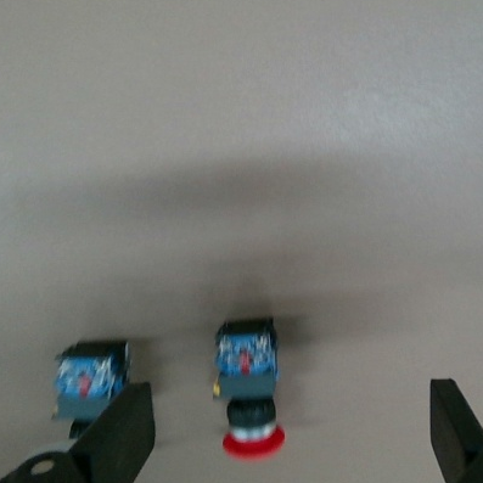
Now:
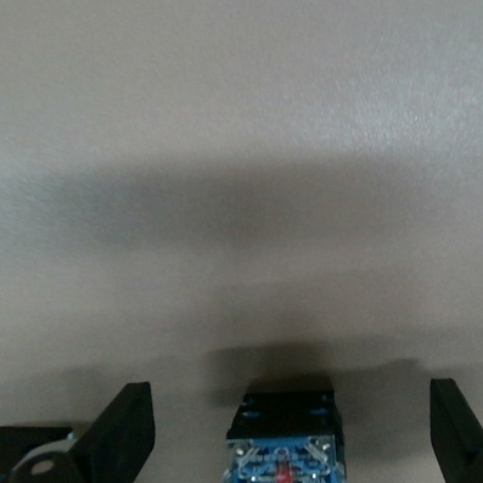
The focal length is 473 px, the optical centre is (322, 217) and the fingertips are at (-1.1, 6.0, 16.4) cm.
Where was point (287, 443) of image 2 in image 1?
[246, 339]
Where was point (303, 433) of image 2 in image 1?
[253, 333]
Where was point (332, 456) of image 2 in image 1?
[273, 347]
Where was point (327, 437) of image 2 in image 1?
[265, 335]
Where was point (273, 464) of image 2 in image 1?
[242, 351]
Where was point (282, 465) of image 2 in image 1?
[243, 351]
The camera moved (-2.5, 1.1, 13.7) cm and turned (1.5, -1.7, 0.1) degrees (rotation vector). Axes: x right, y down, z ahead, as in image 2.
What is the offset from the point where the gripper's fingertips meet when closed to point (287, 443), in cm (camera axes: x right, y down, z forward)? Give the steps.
Match in image 1: (246, 339)
Lens distortion: small
Corrected for the turn = (246, 339) rotated by (-1.5, 1.7, -0.1) degrees = (260, 352)
Parallax in y = 352 - 443 = -91 px
Pixels from centre = 352 - 217 = 135 px
Depth = (focal length × move down - pixels from centre × move ahead) / parallax = (473 × 1.1 - 135 × 13.7) / (-91) = (520.3 - 1849.5) / (-91) = -1329.2 / (-91) = 14.6 cm
Right of the camera = (x - centre x) × depth / focal length = (287 - 322) × 14.6 / 473 = -1.1 cm
Down from the camera = (y - centre y) × depth / focal length = (443 - 217) × 14.6 / 473 = 7.0 cm
From the fingertips = (right, down, depth) - fingertips = (-1.1, 7.0, 14.6) - (-1.1, 6.0, 16.4) = (0.0, 1.0, -1.8) cm
Would closing now pinch that exact spot? yes
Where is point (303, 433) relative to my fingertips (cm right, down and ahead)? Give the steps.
Match in image 1: (253, 333)
Lens distortion: small
Corrected for the turn = (253, 333) rotated by (-1.5, 1.7, -0.1) degrees = (267, 346)
Parallax in y = 346 - 433 = -87 px
Pixels from centre = 346 - 217 = 129 px
Depth = (focal length × move down - pixels from centre × move ahead) / parallax = (473 × 1.1 - 129 × 13.7) / (-87) = (520.3 - 1767.3) / (-87) = -1247 / (-87) = 14.3 cm
Right of the camera = (x - centre x) × depth / focal length = (303 - 322) × 14.3 / 473 = -0.6 cm
Down from the camera = (y - centre y) × depth / focal length = (433 - 217) × 14.3 / 473 = 6.5 cm
From the fingertips = (right, down, depth) - fingertips = (-0.6, 6.5, 14.3) - (-1.1, 6.0, 16.4) = (0.5, 0.5, -2.1) cm
Would closing now pinch that exact spot? yes
